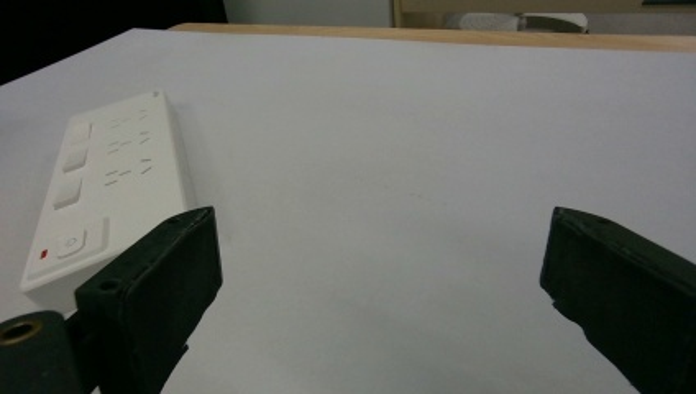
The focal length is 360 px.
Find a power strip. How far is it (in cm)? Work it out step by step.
Pixel: (119, 187)
Opposite edges: (32, 248), (174, 127)
Apparent size = √((174 - 32)² + (248 - 127)²) = 187 px
True size ≈ 12.3 cm
Depth = focal length · true size / apparent size = 360 · 12.3 / 187 = 23.7 cm
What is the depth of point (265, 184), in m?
0.246
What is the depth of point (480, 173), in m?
0.223
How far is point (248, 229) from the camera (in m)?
0.217
